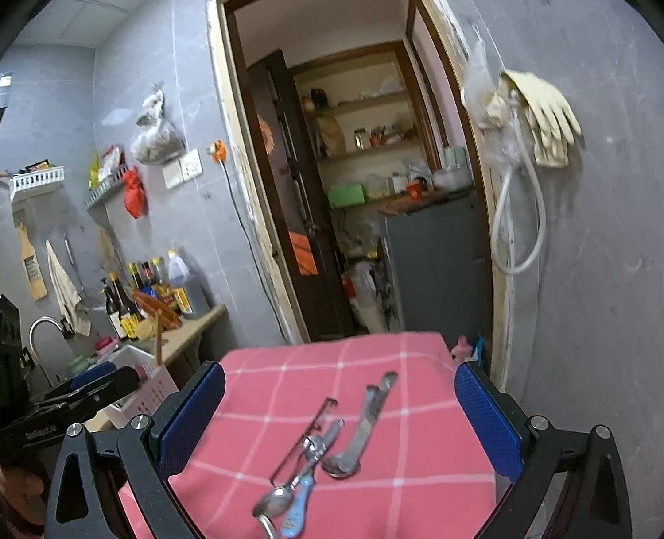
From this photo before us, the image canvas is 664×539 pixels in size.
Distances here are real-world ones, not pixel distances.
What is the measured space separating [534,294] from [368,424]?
2.349ft

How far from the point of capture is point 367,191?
1926 mm

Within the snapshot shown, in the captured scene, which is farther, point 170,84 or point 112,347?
point 112,347

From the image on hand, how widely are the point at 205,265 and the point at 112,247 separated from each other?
0.53 metres

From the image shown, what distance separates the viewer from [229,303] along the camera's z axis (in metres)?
0.92

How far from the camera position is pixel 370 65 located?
167.3cm

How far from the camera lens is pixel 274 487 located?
0.783 ft

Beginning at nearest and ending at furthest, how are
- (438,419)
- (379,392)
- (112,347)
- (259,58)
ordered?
(438,419) → (379,392) → (112,347) → (259,58)

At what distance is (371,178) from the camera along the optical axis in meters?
1.95

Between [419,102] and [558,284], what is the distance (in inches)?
62.51

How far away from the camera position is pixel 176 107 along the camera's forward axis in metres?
0.72

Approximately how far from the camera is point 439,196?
3.559 feet

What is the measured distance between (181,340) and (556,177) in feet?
3.63

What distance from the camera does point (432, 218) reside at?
105.5 cm

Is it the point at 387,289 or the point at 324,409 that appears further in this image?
the point at 387,289

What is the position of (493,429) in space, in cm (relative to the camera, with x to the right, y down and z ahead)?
(5.2, 5.1, 6.5)

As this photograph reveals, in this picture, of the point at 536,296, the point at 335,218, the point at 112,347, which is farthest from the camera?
the point at 335,218

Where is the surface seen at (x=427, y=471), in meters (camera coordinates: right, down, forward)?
(0.094, 0.198, 0.203)

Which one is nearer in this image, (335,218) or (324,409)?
(324,409)

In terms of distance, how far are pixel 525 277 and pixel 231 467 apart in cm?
86.4

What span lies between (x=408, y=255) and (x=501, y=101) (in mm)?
733

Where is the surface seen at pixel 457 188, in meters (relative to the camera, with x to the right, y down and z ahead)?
(0.568, -0.378, 1.117)

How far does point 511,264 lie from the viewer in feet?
2.23
